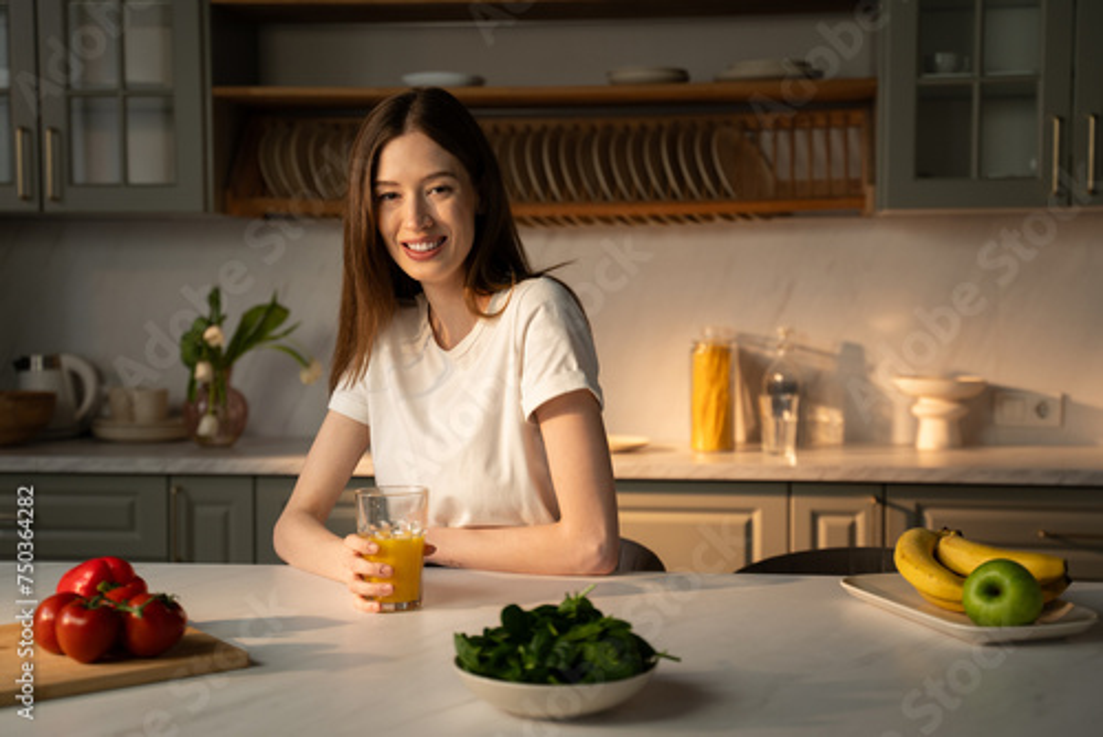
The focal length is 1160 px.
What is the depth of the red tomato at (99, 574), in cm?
127.1
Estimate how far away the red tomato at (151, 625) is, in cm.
111.9
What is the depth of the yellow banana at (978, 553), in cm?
131.6
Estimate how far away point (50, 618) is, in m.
1.139
